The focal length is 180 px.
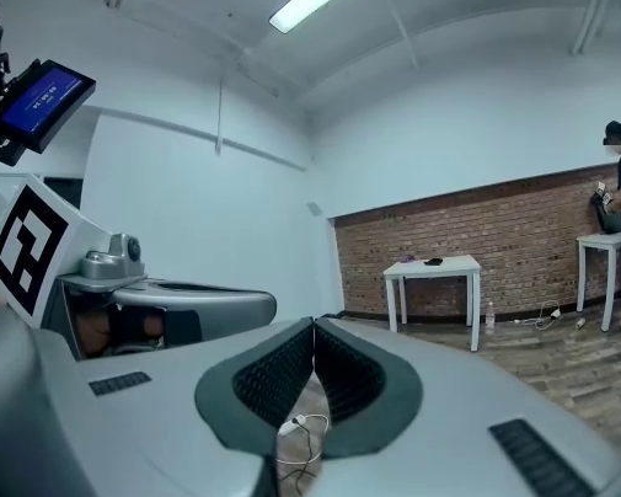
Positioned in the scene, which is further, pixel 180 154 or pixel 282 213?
pixel 282 213

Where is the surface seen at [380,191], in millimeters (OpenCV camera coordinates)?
(822, -659, 2007)

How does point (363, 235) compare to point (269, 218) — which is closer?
point (269, 218)

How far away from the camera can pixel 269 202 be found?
1930mm

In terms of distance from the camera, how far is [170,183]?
116.5 centimetres

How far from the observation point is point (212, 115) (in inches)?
53.96

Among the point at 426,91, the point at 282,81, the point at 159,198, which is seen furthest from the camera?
the point at 282,81

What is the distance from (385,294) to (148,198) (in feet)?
8.464

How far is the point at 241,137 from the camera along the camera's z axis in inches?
64.64

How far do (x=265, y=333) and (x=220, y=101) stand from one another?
2.196 meters

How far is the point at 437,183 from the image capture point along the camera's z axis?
1615mm

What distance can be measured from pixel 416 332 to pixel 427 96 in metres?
2.673

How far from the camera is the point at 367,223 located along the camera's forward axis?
2301 millimetres

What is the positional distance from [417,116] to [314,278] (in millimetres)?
2357

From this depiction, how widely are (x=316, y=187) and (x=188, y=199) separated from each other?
1684 mm

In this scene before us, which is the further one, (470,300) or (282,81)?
(282,81)

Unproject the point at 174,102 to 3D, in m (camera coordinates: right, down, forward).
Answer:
(-1.189, -1.209, 1.087)

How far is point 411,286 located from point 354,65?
2.767m

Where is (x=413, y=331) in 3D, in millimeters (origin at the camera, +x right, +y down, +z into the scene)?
(1130, 943, 1831)

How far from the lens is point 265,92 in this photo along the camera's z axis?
1.851 meters

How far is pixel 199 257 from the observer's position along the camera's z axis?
134.3cm

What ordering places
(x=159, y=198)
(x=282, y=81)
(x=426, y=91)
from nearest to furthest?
(x=159, y=198)
(x=426, y=91)
(x=282, y=81)

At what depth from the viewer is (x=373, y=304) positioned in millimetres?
2345
